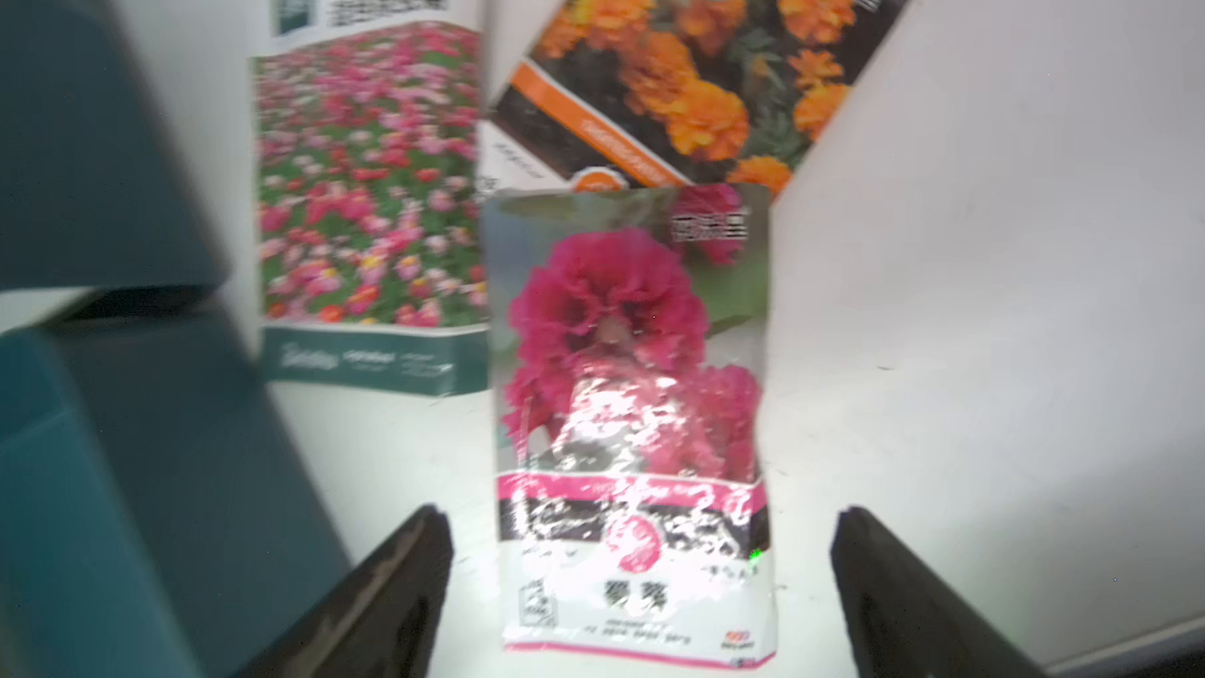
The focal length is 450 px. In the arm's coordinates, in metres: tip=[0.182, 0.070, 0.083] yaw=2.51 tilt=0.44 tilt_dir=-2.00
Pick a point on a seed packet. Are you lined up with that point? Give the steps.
Seed packet: at (633, 399)
Going straight down, the gripper lands at: (649, 411)
Gap right in the picture ≈ -0.007 m
Gap up in the picture ≈ 0.004 m
Picture right, in the arm's axes = (cos(yaw), sin(yaw)) = (cos(2.51), sin(2.51)) = (-0.807, 0.590)
Picture up, in the arm's axes = (-sin(yaw), cos(yaw)) = (-0.590, -0.807)
Move = gap right × picture right + gap up × picture up = -0.007 × (-0.807, 0.590) + 0.004 × (-0.590, -0.807) = (0.003, -0.007) m
New position = tip + move = (0.182, 0.070) + (0.003, -0.007) = (0.185, 0.063) m
Length of the move = √(0.003² + (-0.007)²) = 0.008 m
Lined up (within 0.02 m)? 0.008 < 0.02, so yes
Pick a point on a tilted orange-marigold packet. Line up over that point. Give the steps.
Tilted orange-marigold packet: at (708, 40)
Going straight down, the gripper lands at: (649, 411)
Gap right in the picture ≈ 0.021 m
Gap up in the picture ≈ 0.129 m
Picture right, in the arm's axes = (cos(yaw), sin(yaw)) = (cos(2.51), sin(2.51)) = (-0.807, 0.590)
Picture up, in the arm's axes = (-sin(yaw), cos(yaw)) = (-0.590, -0.807)
Move = gap right × picture right + gap up × picture up = 0.021 × (-0.807, 0.590) + 0.129 × (-0.590, -0.807) = (-0.093, -0.092) m
New position = tip + move = (0.182, 0.070) + (-0.093, -0.092) = (0.089, -0.022) m
Length of the move = √((-0.093)² + (-0.092)²) = 0.131 m
Lined up before moving (within 0.02 m)? 0.131 ≥ 0.02, so no
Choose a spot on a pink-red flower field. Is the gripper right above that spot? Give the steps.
Pink-red flower field: at (370, 178)
Going straight down, the gripper lands at: (649, 411)
Gap right in the picture ≈ -0.109 m
Gap up in the picture ≈ 0.083 m
Picture right, in the arm's axes = (cos(yaw), sin(yaw)) = (cos(2.51), sin(2.51)) = (-0.807, 0.590)
Picture up, in the arm's axes = (-sin(yaw), cos(yaw)) = (-0.590, -0.807)
Move = gap right × picture right + gap up × picture up = -0.109 × (-0.807, 0.590) + 0.083 × (-0.590, -0.807) = (0.039, -0.131) m
New position = tip + move = (0.182, 0.070) + (0.039, -0.131) = (0.221, -0.061) m
Length of the move = √(0.039² + (-0.131)²) = 0.137 m
Lined up (within 0.02 m)? 0.137 ≥ 0.02, so no
